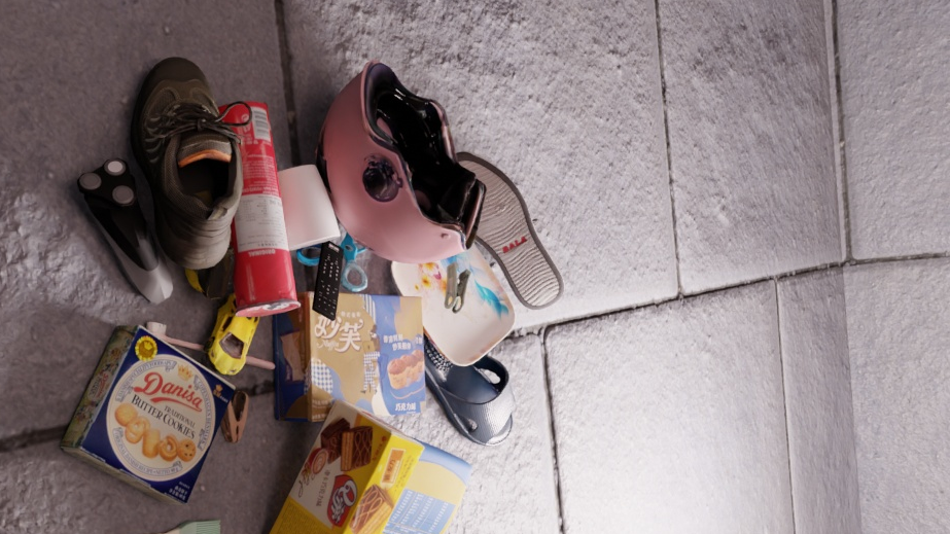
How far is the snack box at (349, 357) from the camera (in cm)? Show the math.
Edge pixels: (273, 359), (424, 359)
Physical size across the view ~ 19.0 cm
Size in pixels = 424 - 273 = 151 px
Focal length ~ 940 px
Depth = focal length * physical size / size in pixels = 940 * 19.0 / 151 = 118.3 cm
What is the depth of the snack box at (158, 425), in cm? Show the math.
Edge pixels: (182, 351), (119, 478)
Physical size across the view ~ 14.9 cm
Size in pixels = sqrt((182 - 119)**2 + (478 - 351)**2) = 142 px
Depth = focal length * physical size / size in pixels = 940 * 14.9 / 142 = 98.6 cm
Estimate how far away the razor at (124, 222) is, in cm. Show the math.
Edge pixels: (98, 167), (160, 303)
Physical size across the view ~ 15.5 cm
Size in pixels = sqrt((160 - 98)**2 + (303 - 167)**2) = 149 px
Depth = focal length * physical size / size in pixels = 940 * 15.5 / 149 = 97.8 cm
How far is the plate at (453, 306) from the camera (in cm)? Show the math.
Edge pixels: (404, 263), (466, 366)
Physical size across the view ~ 16.9 cm
Size in pixels = sqrt((466 - 404)**2 + (366 - 263)**2) = 120 px
Depth = focal length * physical size / size in pixels = 940 * 16.9 / 120 = 132.4 cm
